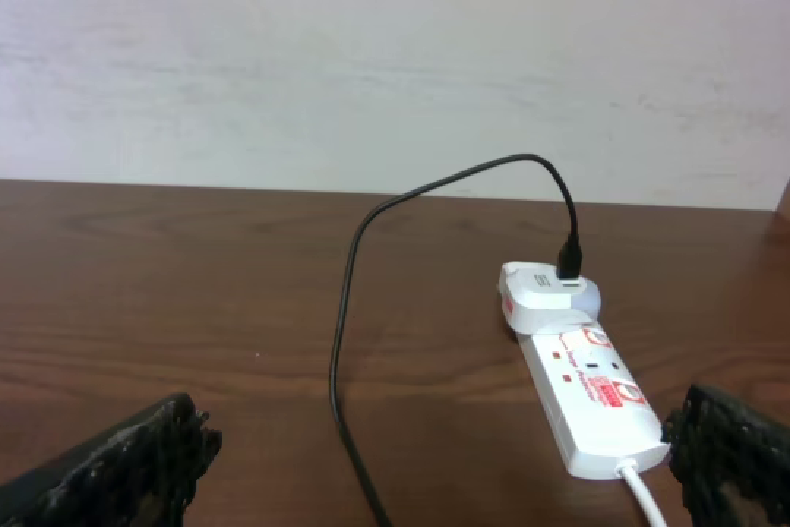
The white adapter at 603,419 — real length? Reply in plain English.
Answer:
Measured along its longest side, the white adapter at 603,419 is about 15.2 centimeters.
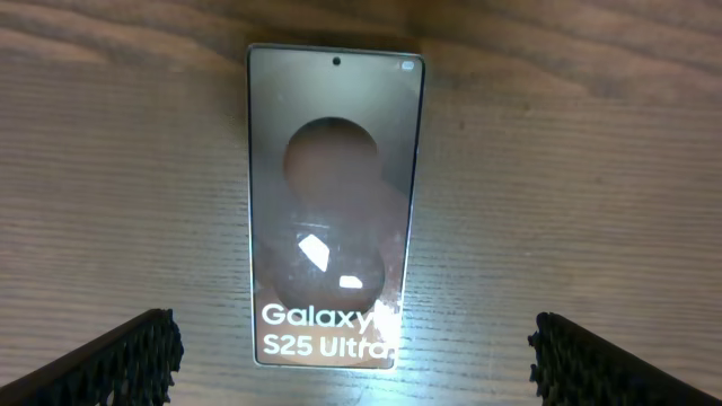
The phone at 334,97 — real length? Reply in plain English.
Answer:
Measured along its longest side, the phone at 334,97 is about 15.8 centimeters.
